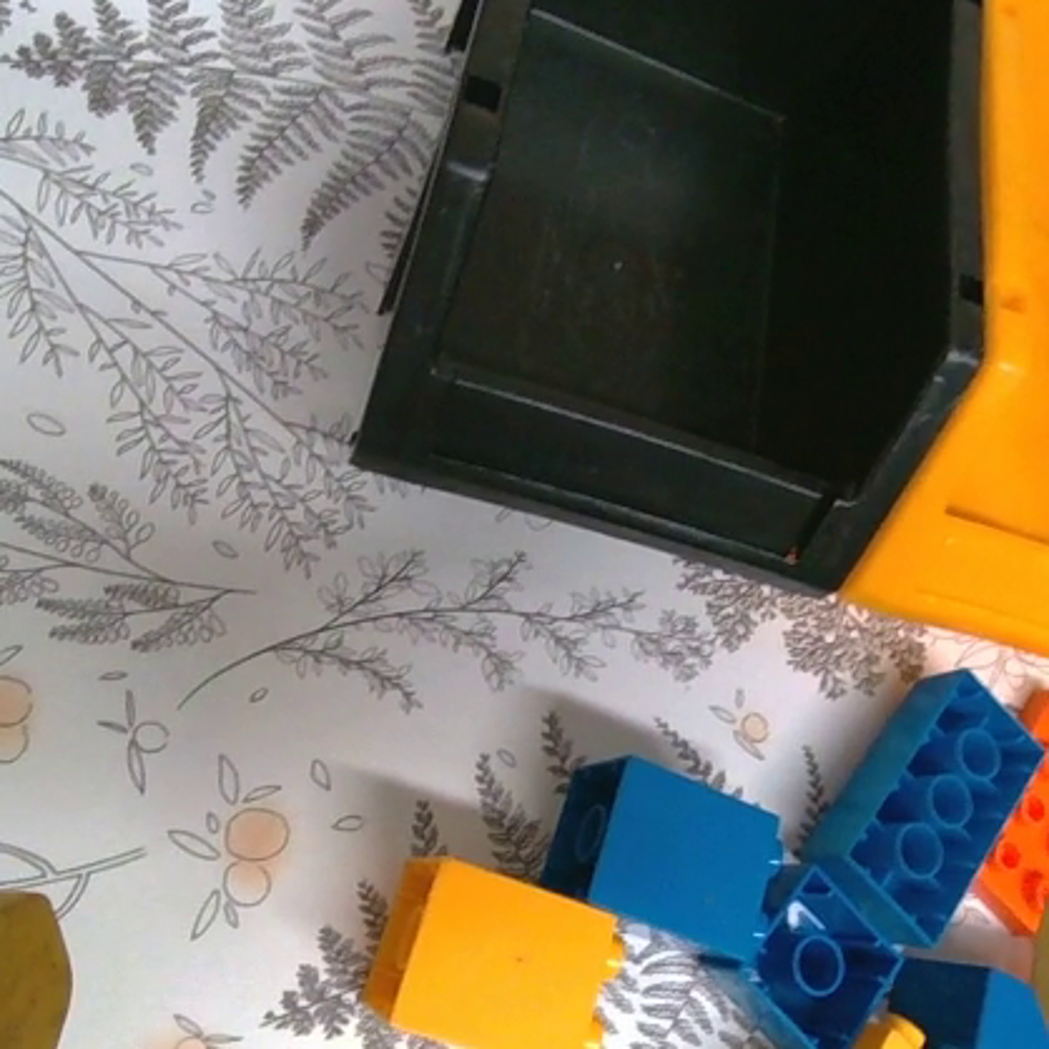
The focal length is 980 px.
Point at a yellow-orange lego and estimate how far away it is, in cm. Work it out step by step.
Pixel: (490, 962)
Endpoints: (472, 1048), (524, 883)
Apparent size = sqrt((524 - 472)^2 + (1048 - 883)^2) = 173 px
Real size ≈ 3.1 cm
Depth = focal length * real size / apparent size = 980 * 3.1 / 173 = 17.6 cm
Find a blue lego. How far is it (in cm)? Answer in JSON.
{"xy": [904, 841], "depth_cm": 24.0}
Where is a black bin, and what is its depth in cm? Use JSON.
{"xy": [686, 289], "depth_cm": 28.2}
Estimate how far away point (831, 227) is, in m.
0.268
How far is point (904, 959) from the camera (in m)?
0.246
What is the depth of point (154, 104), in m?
0.245
